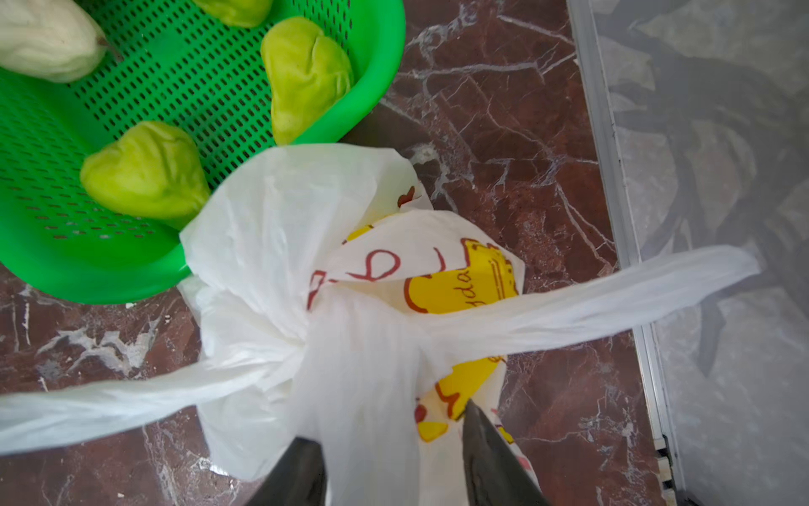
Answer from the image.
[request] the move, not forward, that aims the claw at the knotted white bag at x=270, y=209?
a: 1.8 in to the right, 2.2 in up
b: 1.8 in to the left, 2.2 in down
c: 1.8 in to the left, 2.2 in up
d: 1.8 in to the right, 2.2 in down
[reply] c: 1.8 in to the left, 2.2 in up
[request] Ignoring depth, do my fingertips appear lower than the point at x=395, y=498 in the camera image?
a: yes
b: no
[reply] b: no
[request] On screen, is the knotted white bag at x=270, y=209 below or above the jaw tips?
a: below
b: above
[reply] b: above
